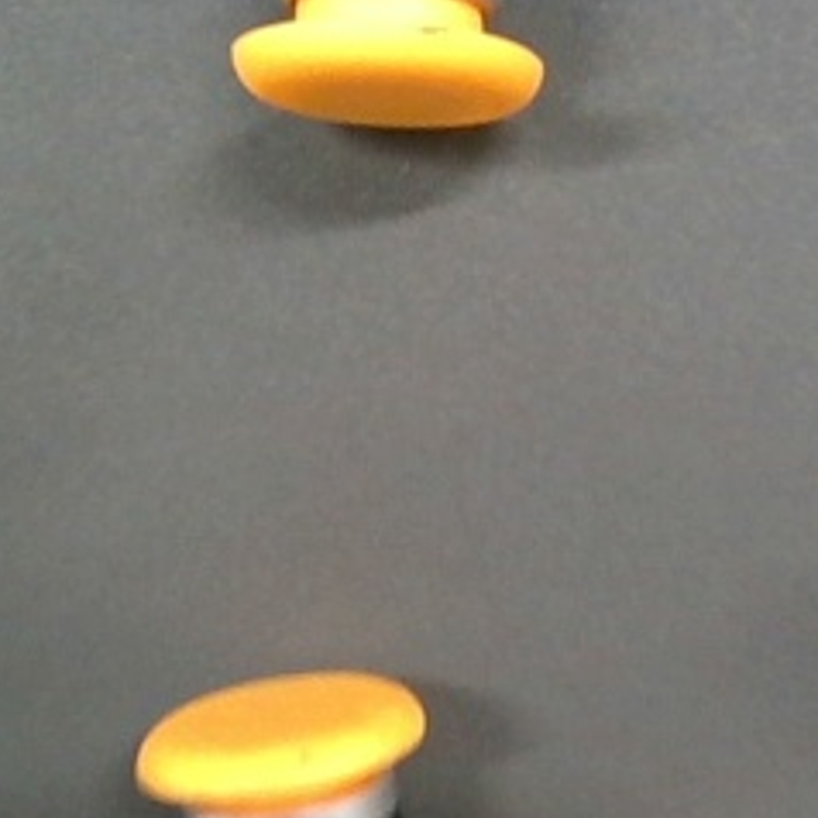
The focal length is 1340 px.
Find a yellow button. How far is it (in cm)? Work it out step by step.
Pixel: (293, 740)
Opposite edges: (135, 768), (423, 720)
Size in the image = sqrt((423 - 135)^2 + (768 - 720)^2) = 292 px
Real size ≈ 3.9 cm
Distance = focal length * real size / size in the image = 1340 * 3.9 / 292 = 17.9 cm
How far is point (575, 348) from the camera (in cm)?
19.4
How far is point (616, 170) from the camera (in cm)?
19.0
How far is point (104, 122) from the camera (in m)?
0.189
